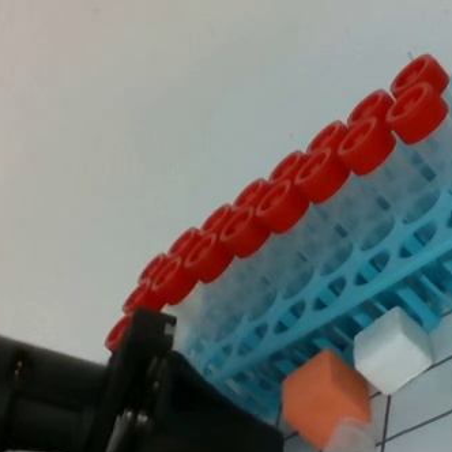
Please estimate the real-world length of the test tube @ (336, 192), taking its longest visible dimension. In m, please. Leave out the unit.
=> 0.059
What's the actual width across the test tube @ (336, 192), in m? Leave out the unit.
=> 0.026
What's the depth of the blue rack in this frame, in m? Leave out the unit.
=> 0.415
how far away is the red cap @ (425, 70) from the camera in this shot
In m, please. Leave out the unit.
=> 0.416
Find the distance between the test tube @ (336, 192) and the camera. In m, please. Leave out the unit.
=> 0.436
